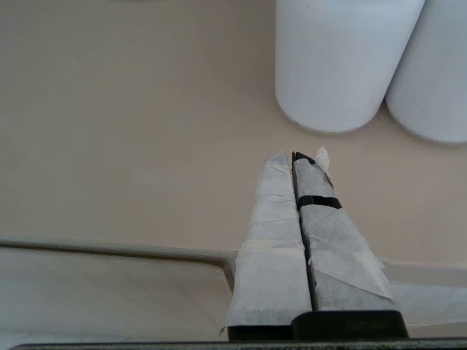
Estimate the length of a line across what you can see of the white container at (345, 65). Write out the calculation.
Actual size ~ 8.9 cm
Edges: (276, 65), (396, 65)
Size in pixels = 396 - 276 = 120 px
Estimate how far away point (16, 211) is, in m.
0.230
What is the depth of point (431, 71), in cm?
22.4
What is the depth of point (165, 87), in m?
0.314
